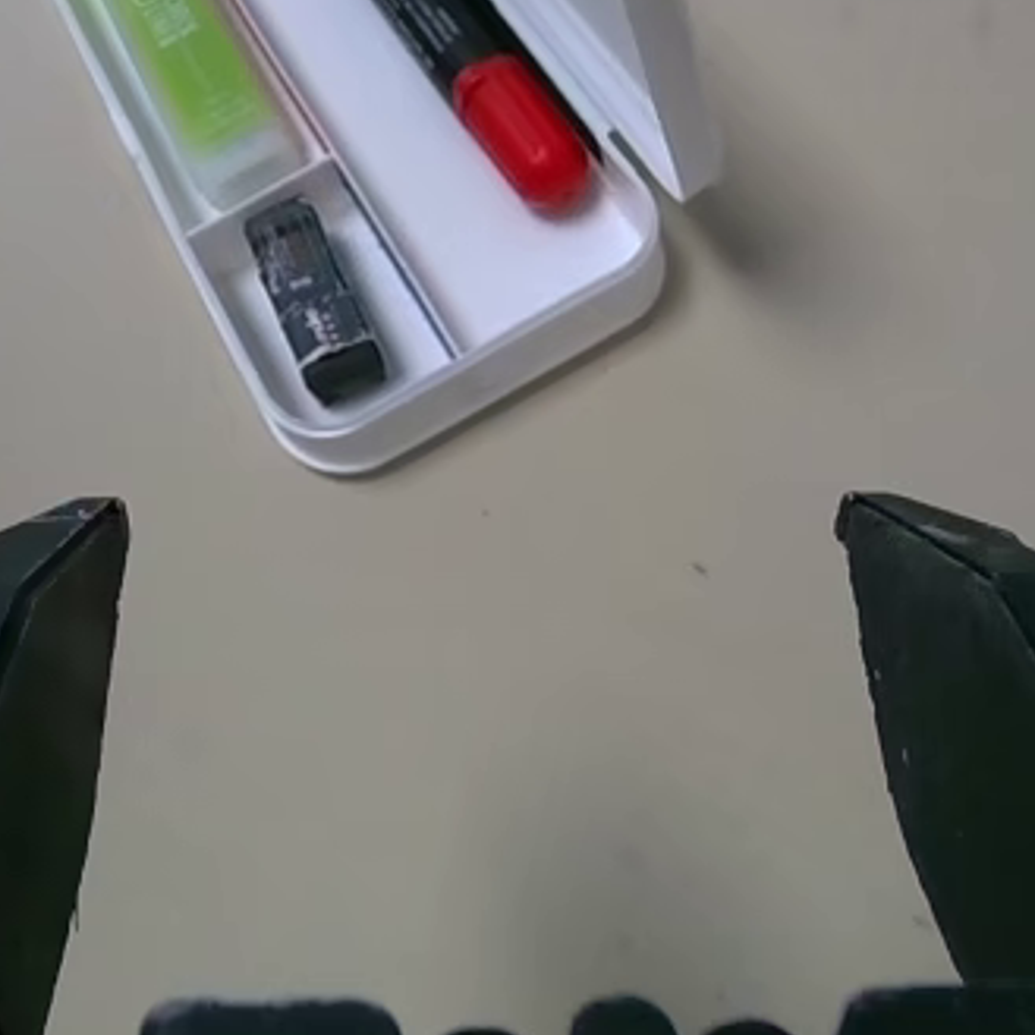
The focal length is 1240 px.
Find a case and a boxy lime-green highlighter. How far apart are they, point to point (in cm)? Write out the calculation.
Case: at (482, 290), depth: about 24.8 cm
Boxy lime-green highlighter: at (224, 124), depth: about 27.5 cm
Gap across the image: about 6.9 cm
Depth gap = 27.5 - 24.8 = 2.7 cm
Straight-line distance = sqrt(gap across the image^2 + depth gap^2) = sqrt(6.9^2 + 2.7^2) = 7.4 cm
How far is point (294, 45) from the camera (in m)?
0.291
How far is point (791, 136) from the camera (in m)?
0.253
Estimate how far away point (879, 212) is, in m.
0.241
